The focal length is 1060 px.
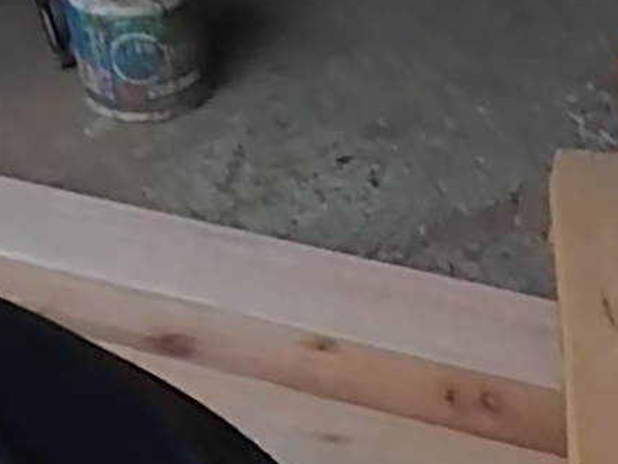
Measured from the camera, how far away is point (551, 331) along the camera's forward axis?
108.3 centimetres

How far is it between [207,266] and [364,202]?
252mm

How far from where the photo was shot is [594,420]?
875 mm

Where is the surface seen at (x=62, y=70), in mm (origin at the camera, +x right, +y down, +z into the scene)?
(-334, -218, 1489)

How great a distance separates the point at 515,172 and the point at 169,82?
1.535 feet

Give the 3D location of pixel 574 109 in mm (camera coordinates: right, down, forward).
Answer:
(371, -172, 1471)

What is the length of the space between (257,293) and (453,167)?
0.410 metres

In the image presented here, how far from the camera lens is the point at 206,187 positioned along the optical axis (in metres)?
1.332

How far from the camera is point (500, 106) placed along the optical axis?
150.6cm

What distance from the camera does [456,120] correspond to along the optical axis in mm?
1459

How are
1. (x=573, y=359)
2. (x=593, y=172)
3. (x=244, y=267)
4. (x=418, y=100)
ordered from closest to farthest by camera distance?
(x=573, y=359) → (x=593, y=172) → (x=244, y=267) → (x=418, y=100)

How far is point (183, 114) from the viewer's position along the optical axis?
4.705 feet

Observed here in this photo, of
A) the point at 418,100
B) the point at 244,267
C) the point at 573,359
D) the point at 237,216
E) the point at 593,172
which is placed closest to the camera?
the point at 573,359

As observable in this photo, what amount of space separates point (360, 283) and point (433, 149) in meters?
0.357

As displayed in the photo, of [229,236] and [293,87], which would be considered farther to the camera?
[293,87]

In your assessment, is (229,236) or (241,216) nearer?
(229,236)

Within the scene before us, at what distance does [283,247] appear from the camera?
116.1 centimetres

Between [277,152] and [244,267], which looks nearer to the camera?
[244,267]

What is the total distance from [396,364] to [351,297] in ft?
0.302

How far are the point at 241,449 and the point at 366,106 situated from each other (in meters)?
1.198

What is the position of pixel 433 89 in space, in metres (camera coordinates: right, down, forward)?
(0.178, -0.205, 1.525)

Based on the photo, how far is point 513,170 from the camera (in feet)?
4.602

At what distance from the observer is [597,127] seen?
4.769 ft
